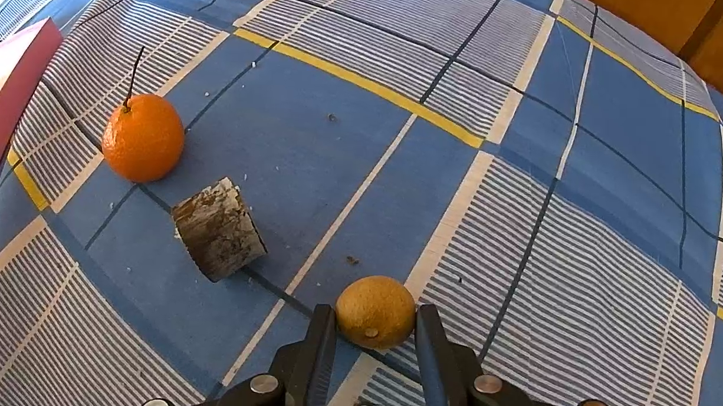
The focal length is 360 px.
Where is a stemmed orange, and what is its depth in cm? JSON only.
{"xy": [144, 145], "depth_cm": 13.1}
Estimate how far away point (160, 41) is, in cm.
19.3
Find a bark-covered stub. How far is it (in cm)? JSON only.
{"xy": [220, 236], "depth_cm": 11.5}
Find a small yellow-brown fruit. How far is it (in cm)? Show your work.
Pixel: (375, 308)
Opposite edges: (372, 349), (378, 276)
Span in the image = √((378 - 372)² + (349 - 276)²) = 73 px
Actual span ≈ 2.5 cm
Depth = focal length · actual span / span in the image = 360 · 2.5 / 73 = 12.3 cm
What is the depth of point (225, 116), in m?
0.17
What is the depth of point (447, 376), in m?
0.08
